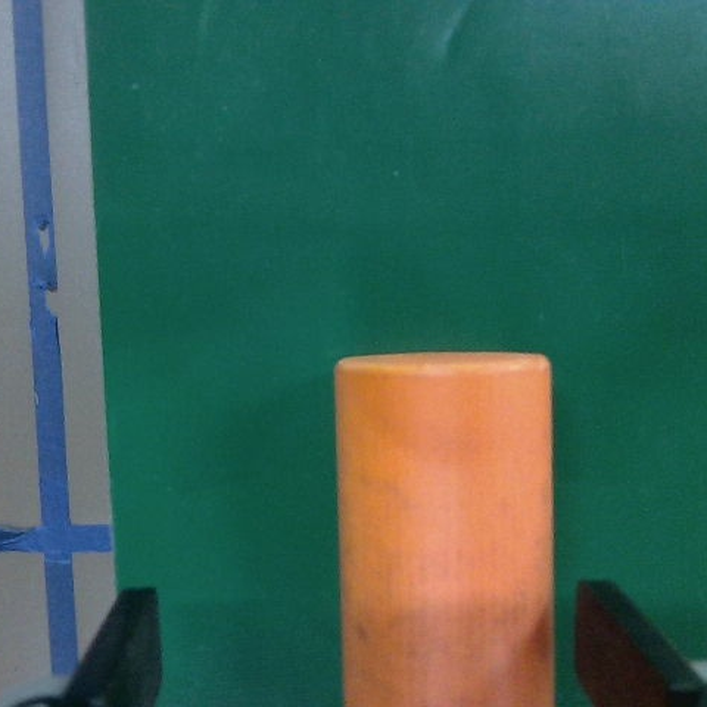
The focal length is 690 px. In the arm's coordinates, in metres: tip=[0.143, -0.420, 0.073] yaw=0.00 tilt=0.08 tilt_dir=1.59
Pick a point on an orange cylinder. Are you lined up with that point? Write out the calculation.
Orange cylinder: at (445, 433)
Going straight down, the gripper lands at: (362, 600)
Offset right in the picture ≈ 0.015 m
Offset up in the picture ≈ 0.043 m
Picture right, in the arm's axes = (cos(yaw), sin(yaw)) = (cos(0.00), sin(0.00)) = (1.000, 0.000)
Picture up, in the arm's axes = (-sin(yaw), cos(yaw)) = (0.000, 1.000)
Move = offset right · picture right + offset up · picture up = 0.015 · (1.000, 0.000) + 0.043 · (0.000, 1.000) = (0.015, 0.043) m
Goal = tip + move = (0.143, -0.420) + (0.015, 0.043) = (0.158, -0.377) m
Length of the move = √(0.015² + 0.043²) = 0.046 m
Lined up (within 0.02 m)? 0.046 ≥ 0.02, so no
